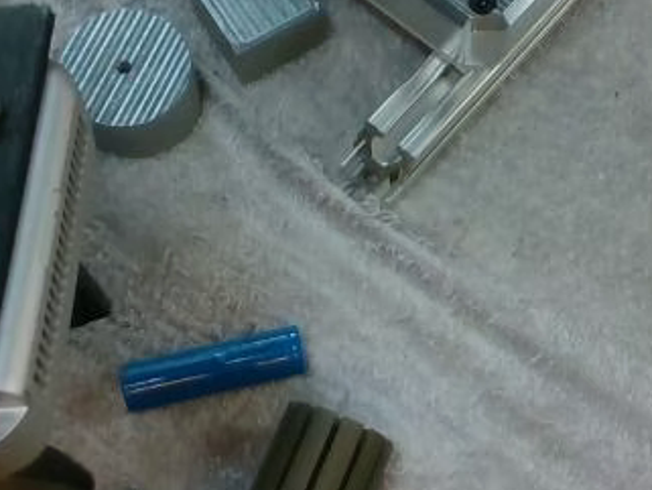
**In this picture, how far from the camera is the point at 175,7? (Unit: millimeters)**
514 millimeters

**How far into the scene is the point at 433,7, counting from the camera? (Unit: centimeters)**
45.6 centimeters

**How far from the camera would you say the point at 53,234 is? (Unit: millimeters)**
254 millimeters

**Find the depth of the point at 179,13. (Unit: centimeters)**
51.3 centimeters

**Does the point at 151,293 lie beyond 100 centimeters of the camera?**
No

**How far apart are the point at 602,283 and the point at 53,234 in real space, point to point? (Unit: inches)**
10.7 inches

